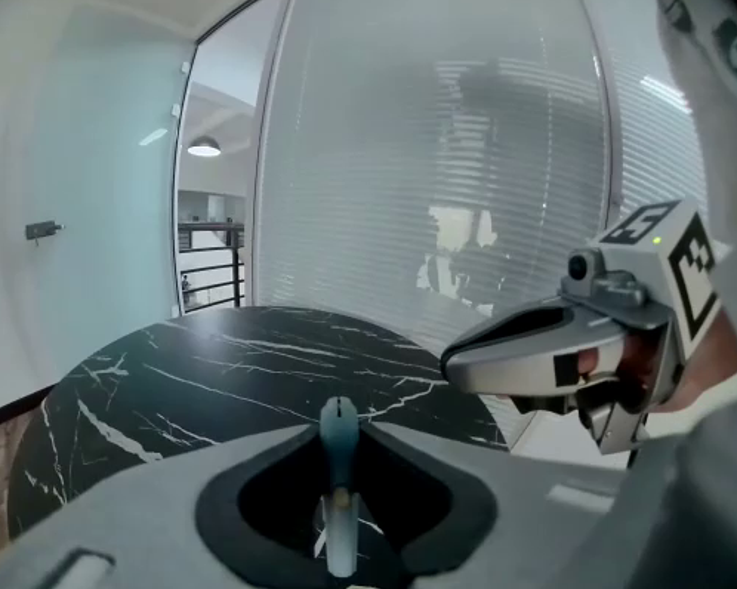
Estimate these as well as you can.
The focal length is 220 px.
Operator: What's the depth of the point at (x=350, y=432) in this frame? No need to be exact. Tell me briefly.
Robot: Maybe 0.09 metres.
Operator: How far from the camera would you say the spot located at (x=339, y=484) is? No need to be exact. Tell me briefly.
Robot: Estimated at 0.09 metres.
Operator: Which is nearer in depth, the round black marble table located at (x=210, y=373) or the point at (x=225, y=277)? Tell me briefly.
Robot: The round black marble table located at (x=210, y=373) sits closer.
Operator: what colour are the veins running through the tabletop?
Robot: white
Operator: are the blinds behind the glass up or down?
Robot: the blinds are down.
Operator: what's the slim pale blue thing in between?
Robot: the near gripper's jaws
